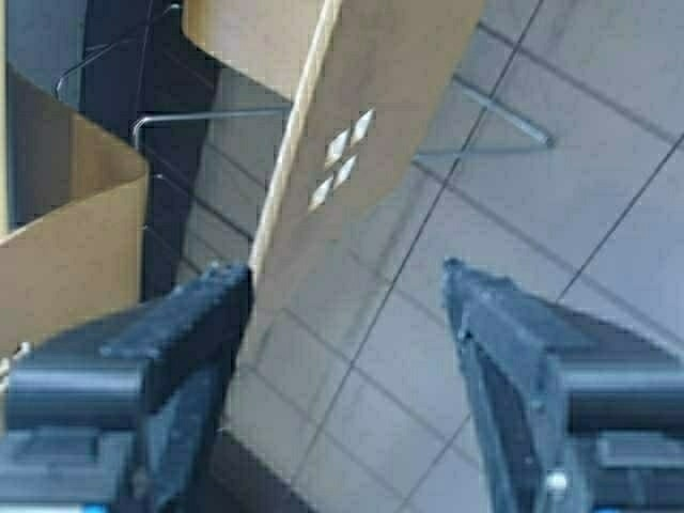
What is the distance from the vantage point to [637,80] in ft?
3.304

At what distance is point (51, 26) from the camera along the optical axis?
148.9 cm

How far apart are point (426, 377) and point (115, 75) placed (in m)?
1.012

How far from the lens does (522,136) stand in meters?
1.137

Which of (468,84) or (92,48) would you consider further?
(92,48)

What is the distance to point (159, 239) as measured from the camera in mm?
1786

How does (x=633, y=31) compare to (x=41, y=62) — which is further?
(x=41, y=62)

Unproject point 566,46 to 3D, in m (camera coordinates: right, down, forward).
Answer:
(0.294, -0.291, 1.040)

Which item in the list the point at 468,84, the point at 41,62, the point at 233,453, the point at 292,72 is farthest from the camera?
the point at 233,453

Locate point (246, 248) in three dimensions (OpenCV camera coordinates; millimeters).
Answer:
(-301, 26, 1629)

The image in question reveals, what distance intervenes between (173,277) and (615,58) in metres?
1.259

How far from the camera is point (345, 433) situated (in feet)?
5.569

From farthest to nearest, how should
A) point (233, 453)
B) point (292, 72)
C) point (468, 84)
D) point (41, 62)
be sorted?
1. point (233, 453)
2. point (41, 62)
3. point (468, 84)
4. point (292, 72)

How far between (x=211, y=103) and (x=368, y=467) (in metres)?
0.957

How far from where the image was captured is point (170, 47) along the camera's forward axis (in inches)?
58.88

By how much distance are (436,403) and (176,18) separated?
39.36 inches

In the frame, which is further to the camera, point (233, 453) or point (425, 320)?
point (233, 453)

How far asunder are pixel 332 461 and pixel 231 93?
0.963m

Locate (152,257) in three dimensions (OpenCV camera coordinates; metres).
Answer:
(-0.591, 0.053, 1.834)

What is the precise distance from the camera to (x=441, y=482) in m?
1.586

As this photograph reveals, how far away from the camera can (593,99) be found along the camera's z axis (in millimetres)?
1052

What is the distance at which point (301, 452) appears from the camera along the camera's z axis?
6.001 ft

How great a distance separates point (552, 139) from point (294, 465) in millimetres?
1206
